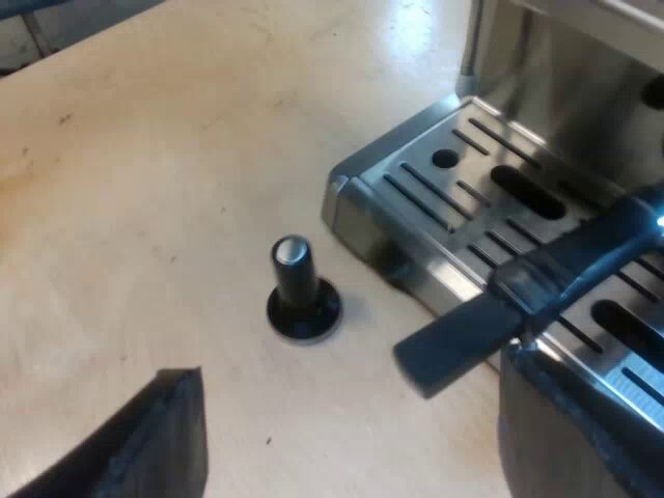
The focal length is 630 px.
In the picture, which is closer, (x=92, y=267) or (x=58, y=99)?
(x=92, y=267)

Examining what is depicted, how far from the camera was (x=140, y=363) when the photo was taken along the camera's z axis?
0.418 metres

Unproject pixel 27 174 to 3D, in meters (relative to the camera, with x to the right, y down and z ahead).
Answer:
(-0.262, -0.072, 0.534)

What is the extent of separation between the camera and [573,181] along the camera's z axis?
1.344 ft

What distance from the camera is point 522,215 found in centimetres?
39.6

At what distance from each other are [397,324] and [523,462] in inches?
12.29

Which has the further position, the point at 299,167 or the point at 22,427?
the point at 299,167

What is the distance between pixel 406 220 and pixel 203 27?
1.210ft

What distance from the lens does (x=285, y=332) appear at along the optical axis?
0.411 metres

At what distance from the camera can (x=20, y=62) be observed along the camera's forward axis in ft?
6.150

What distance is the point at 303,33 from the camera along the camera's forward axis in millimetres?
624

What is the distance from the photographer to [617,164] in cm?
39.2

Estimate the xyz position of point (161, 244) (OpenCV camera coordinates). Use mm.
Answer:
(-135, -13, 478)

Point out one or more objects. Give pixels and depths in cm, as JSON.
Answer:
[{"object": "tabletop", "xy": [156, 156], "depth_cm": 53.6}, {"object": "tamper", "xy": [301, 291], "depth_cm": 39.1}, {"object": "dark handle", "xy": [488, 323], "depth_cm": 23.4}, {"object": "metal drip tray", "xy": [436, 197], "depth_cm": 40.9}]

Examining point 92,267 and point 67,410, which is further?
point 92,267

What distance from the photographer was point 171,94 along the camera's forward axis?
0.584 metres

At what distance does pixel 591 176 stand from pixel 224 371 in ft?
0.877

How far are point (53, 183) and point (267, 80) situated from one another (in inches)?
8.11
